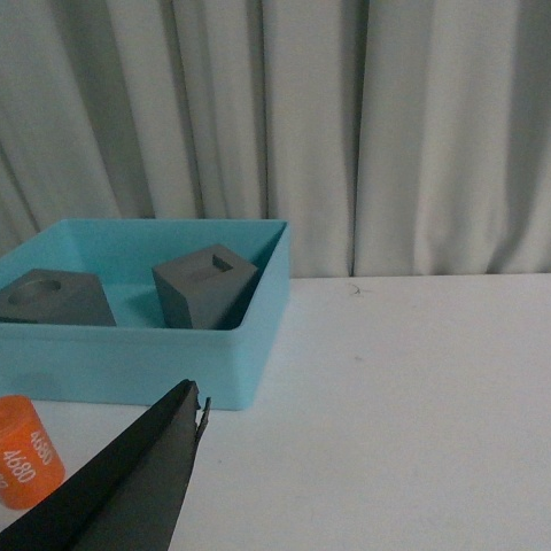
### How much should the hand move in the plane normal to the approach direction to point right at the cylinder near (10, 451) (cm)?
Left 24 cm and down 21 cm.

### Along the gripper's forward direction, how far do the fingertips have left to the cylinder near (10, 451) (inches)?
6 in.

